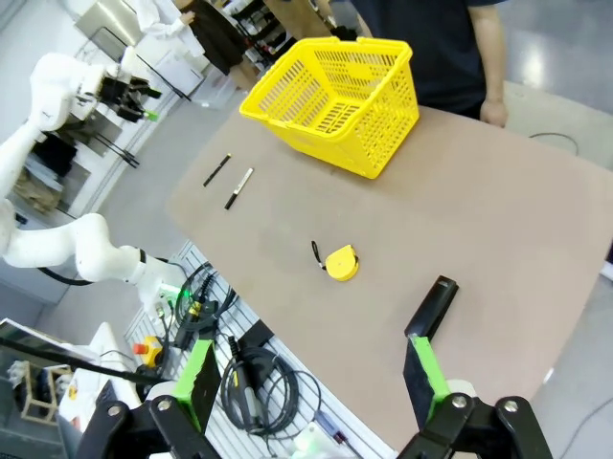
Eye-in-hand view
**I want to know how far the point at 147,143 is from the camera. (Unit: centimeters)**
395.4

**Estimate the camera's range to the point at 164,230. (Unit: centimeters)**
277.7

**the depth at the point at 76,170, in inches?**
141.0

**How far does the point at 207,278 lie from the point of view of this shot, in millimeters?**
1061

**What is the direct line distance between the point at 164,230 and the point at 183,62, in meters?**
2.013

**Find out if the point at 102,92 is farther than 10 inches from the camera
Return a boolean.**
True

